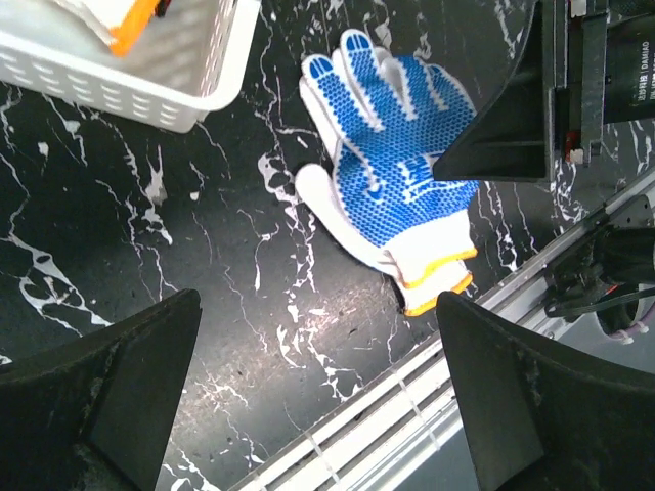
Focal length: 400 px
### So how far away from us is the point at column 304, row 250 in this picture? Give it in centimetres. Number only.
30.8

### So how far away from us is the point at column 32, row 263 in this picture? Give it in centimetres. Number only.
23.5

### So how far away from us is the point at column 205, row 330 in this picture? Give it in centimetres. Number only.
27.8

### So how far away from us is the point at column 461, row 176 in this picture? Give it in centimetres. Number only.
27.6

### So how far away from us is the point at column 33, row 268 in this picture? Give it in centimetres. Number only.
23.5

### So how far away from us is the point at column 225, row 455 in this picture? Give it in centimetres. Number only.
28.4

